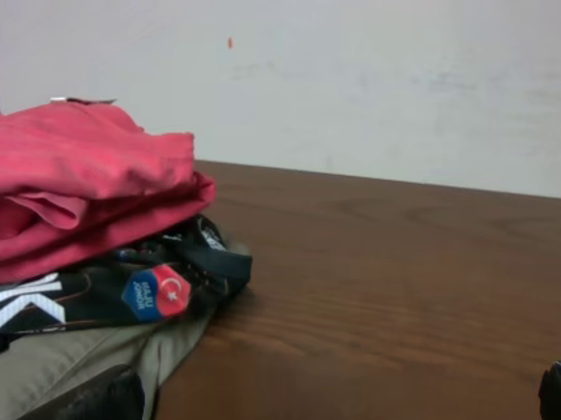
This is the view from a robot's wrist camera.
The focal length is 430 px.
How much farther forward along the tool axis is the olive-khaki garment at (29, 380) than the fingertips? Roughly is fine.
9 cm

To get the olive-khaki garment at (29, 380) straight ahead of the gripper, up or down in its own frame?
Down

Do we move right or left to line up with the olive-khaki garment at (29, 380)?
Left

